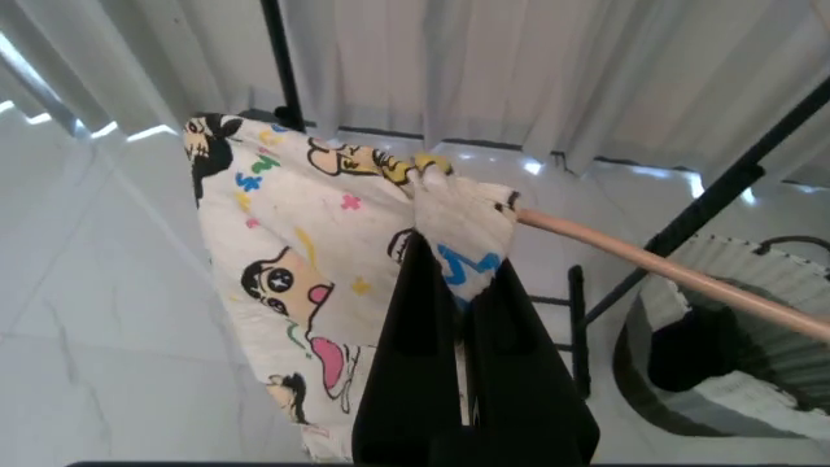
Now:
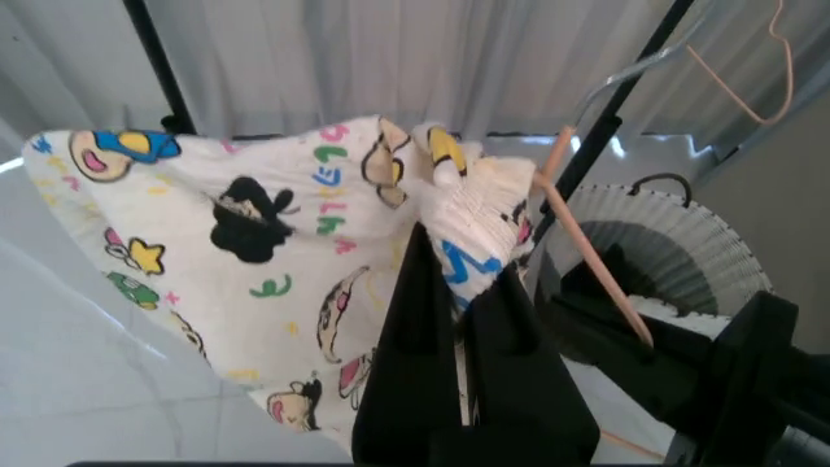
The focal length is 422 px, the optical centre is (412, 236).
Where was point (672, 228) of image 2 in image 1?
[804, 301]
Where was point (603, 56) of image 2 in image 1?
[749, 90]
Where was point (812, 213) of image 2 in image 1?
out of view
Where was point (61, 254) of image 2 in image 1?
[177, 213]
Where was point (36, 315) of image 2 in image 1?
[150, 263]
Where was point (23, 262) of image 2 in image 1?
[148, 215]
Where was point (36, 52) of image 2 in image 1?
[190, 34]
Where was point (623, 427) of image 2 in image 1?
out of view
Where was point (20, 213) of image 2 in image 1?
[153, 172]
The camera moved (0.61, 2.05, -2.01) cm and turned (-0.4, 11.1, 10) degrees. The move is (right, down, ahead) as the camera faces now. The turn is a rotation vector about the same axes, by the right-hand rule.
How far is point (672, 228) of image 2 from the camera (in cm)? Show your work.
Match in image 1: (804, 301)
Lens distortion: small
With the camera's turn undone = (804, 301) rotated by (0.4, -11.1, -10) degrees = (678, 236)
Shift in y = 236 - 228 = 8 px, too small to triangulate
Depth by eye ≈ 110.3 cm
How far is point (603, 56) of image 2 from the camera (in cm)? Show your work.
Match in image 1: (749, 90)
Lens distortion: small
With the camera's turn undone = (749, 90) rotated by (0.4, -11.1, -10) degrees = (607, 60)
Shift in x = 607 - 603 = 4 px, too small to triangulate
Depth by eye ≈ 142.8 cm
